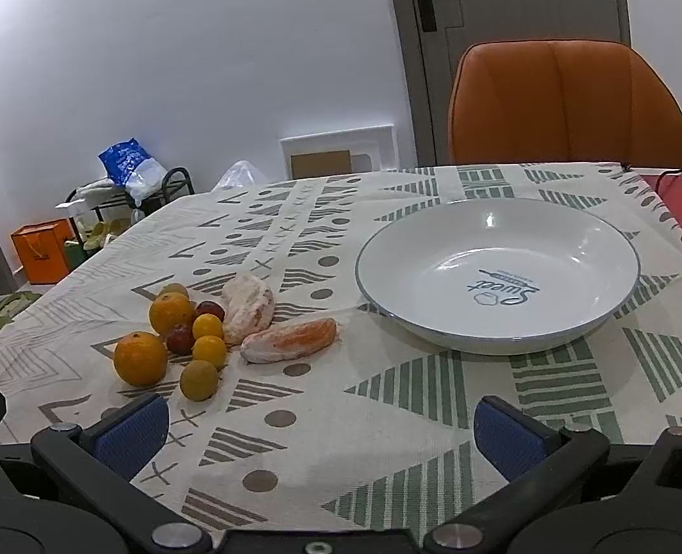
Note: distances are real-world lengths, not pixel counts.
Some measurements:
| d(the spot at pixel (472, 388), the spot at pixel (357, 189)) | 37.3 centimetres |
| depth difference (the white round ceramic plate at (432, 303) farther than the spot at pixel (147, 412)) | 23.0 centimetres |
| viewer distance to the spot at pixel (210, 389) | 30.0 centimetres |
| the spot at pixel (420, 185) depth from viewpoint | 56.7 centimetres |
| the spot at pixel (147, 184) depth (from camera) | 190.7 centimetres |
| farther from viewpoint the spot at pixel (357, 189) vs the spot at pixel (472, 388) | the spot at pixel (357, 189) |
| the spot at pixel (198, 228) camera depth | 58.9 centimetres |
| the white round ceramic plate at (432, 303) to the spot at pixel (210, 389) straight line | 16.9 centimetres |
